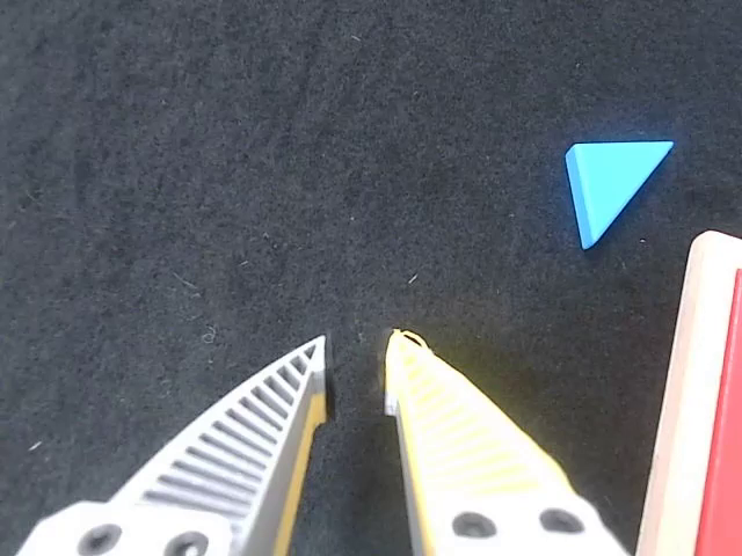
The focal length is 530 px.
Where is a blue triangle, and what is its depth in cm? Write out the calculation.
Location: (609, 187)
Edges: (570, 149), (631, 198)
Span in the image = √((631 − 570)² + (198 − 149)²) = 78 px
Physical span ≈ 2.4 cm
Depth = focal length × physical span / span in the image = 530 × 2.4 / 78 = 16.3 cm
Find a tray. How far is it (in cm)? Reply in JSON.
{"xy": [696, 383], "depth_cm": 14.7}
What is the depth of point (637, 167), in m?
0.17
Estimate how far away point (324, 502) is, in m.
0.14
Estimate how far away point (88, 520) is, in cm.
7.2
